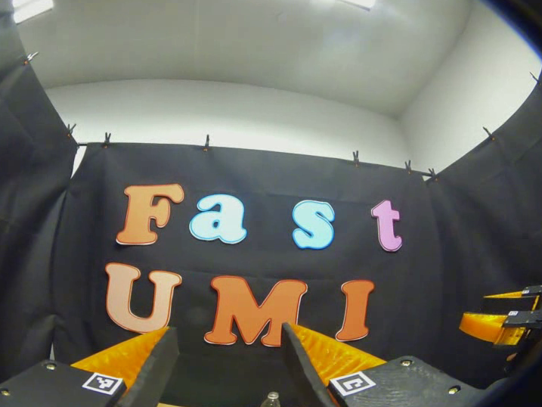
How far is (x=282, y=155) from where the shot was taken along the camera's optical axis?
3.980 feet

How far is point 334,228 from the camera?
1.019 meters

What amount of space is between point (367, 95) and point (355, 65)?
1.671 feet

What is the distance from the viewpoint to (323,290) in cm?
86.5

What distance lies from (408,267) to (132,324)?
1213 mm

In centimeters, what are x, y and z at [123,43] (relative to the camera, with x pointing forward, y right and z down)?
(169.4, -149.8, -206.0)

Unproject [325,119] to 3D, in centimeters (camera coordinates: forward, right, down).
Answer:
(244.6, 63.0, -103.5)

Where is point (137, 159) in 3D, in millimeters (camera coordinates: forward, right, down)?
(1046, -662, -258)

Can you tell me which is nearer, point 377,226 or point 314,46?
point 377,226

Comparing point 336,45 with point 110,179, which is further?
point 336,45

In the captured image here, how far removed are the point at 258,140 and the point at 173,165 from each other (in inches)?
48.28

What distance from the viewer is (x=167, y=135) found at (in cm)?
201.0

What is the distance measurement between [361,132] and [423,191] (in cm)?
145.9

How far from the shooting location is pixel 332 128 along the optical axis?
2396mm

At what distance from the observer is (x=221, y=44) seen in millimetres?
1950

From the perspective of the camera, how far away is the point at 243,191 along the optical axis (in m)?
1.043

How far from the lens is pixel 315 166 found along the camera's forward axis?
1204mm

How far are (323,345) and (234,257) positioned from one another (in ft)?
2.630

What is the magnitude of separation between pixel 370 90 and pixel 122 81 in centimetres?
307.1

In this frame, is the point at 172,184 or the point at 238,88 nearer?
the point at 172,184

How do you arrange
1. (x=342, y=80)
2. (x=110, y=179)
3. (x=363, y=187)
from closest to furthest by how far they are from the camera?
(x=110, y=179) → (x=363, y=187) → (x=342, y=80)

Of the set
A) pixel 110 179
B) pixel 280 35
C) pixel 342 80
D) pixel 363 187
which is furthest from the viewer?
pixel 342 80

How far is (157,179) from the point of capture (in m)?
1.002
